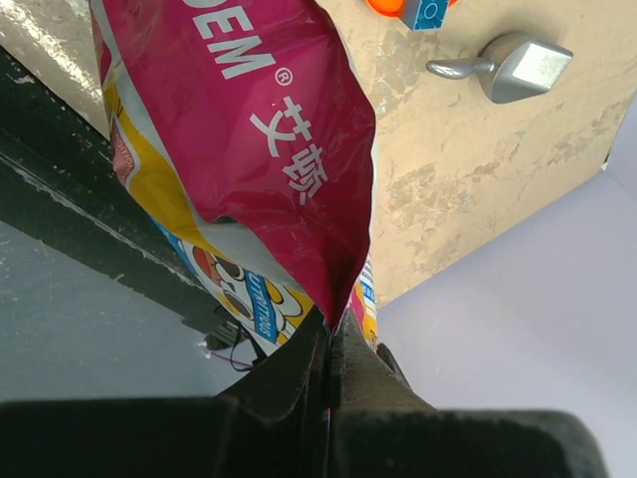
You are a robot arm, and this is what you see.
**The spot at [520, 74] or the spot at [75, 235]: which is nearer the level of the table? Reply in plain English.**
Of the spot at [520, 74] and the spot at [75, 235], the spot at [75, 235] is lower.

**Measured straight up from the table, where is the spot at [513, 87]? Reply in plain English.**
The spot at [513, 87] is 1.1 inches above the table.

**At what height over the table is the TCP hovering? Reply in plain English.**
The tool tip's height over the table is 10.7 inches.

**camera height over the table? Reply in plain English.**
The lens's height over the table is 13.0 inches.

